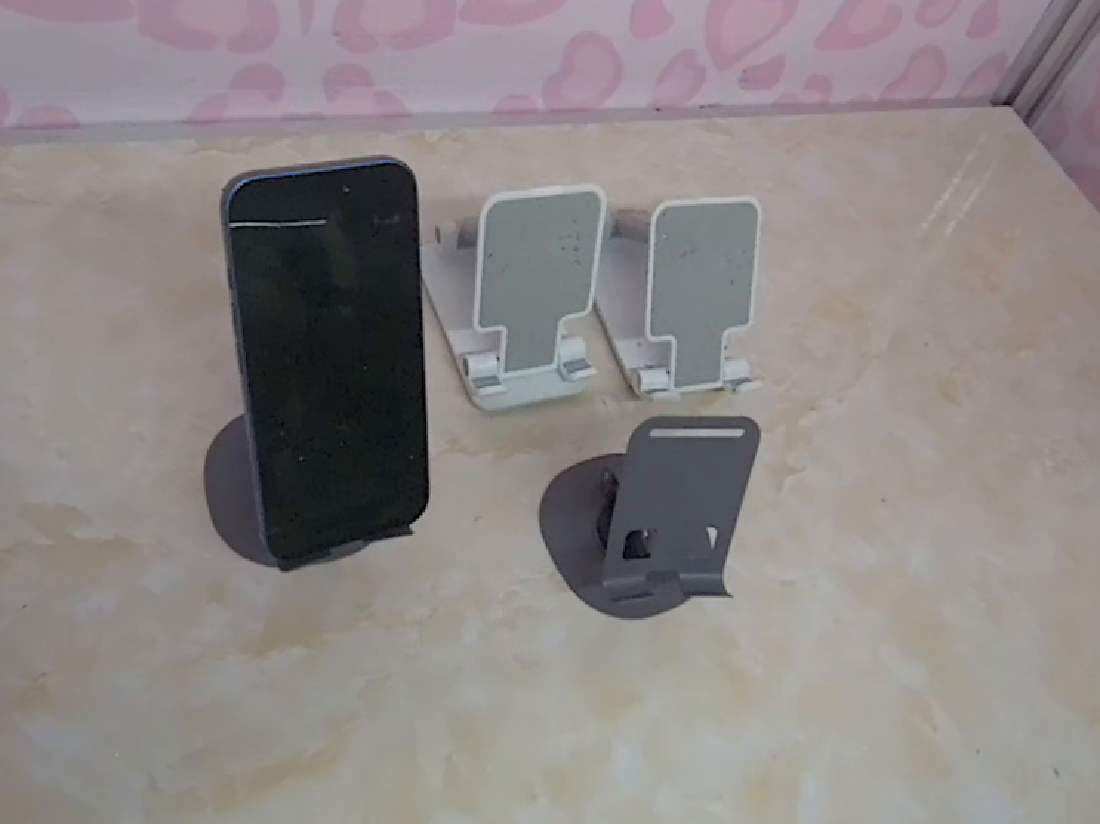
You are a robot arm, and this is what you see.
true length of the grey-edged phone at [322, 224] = 14.4 cm.
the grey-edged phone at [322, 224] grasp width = 6.9 cm.
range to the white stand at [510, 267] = 47.4 cm.
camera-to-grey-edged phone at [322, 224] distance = 35.5 cm.
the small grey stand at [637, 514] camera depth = 42.0 cm.
